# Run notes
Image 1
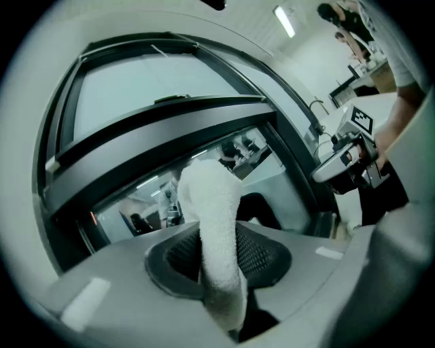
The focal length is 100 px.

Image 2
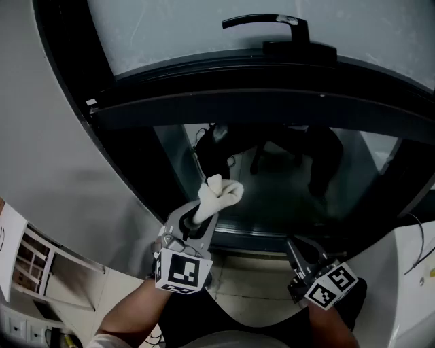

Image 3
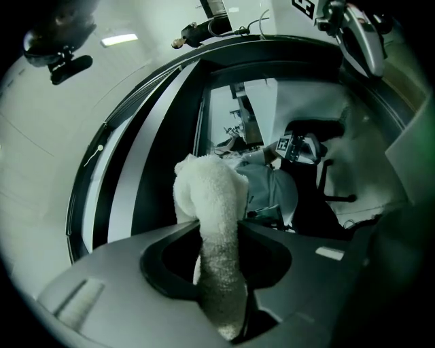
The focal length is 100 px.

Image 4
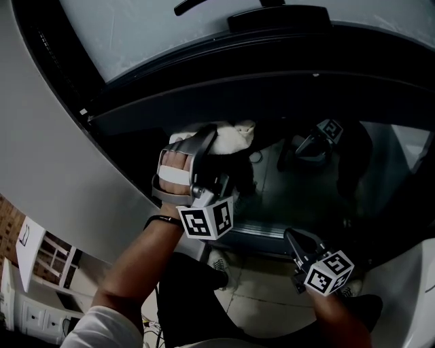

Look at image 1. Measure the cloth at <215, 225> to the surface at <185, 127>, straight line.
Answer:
9.0 inches
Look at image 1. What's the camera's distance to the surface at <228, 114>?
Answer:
11.9 inches
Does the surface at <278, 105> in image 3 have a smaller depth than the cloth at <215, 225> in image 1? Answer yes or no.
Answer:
no
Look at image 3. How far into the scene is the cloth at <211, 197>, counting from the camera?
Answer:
3.1 inches
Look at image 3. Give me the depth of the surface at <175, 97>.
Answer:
6.1 inches
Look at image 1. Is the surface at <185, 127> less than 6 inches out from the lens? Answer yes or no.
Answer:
no
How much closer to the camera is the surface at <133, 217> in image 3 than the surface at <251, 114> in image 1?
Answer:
11.1 inches
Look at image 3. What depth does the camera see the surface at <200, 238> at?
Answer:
3.0 inches
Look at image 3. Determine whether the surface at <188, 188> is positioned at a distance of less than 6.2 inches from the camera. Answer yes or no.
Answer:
yes
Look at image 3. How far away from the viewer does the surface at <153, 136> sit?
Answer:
4.5 inches
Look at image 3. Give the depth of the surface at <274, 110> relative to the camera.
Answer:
21.9 inches
